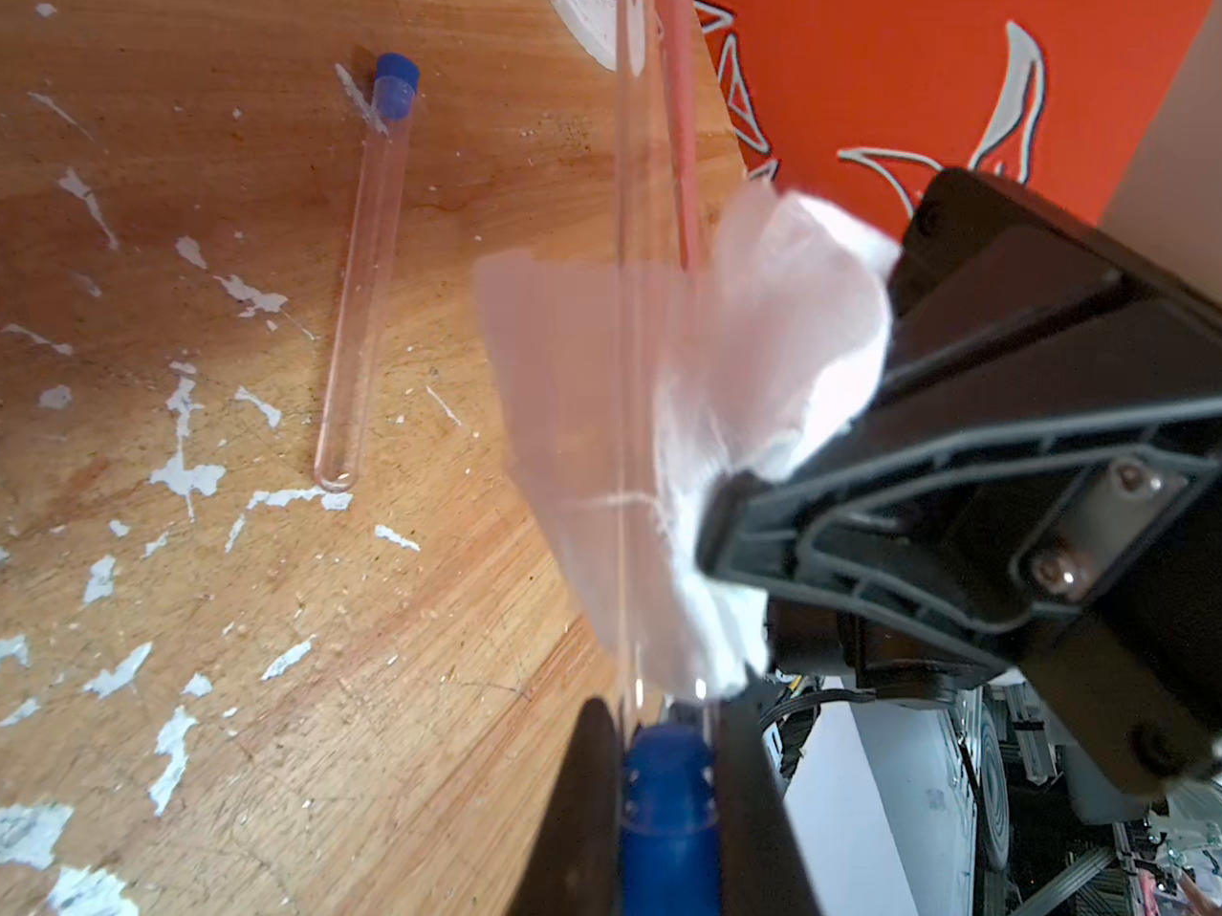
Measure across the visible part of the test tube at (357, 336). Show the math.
Real span ≈ 15.9 cm
Edges: (334, 491), (400, 55)
Apparent span = √((400 − 334)² + (491 − 55)²) = 441 px
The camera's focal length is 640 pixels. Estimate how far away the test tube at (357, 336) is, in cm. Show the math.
Distance from the camera = focal length × real span ÷ apparent span = 640 × 15.9 ÷ 441 = 23.1 cm
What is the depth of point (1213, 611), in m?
0.106
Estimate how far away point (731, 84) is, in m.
0.649
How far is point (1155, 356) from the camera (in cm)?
9.3
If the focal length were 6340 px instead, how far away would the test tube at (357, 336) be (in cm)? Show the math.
Distance from the camera = focal length × real span ÷ apparent span = 6340 × 15.9 ÷ 441 = 228.6 cm
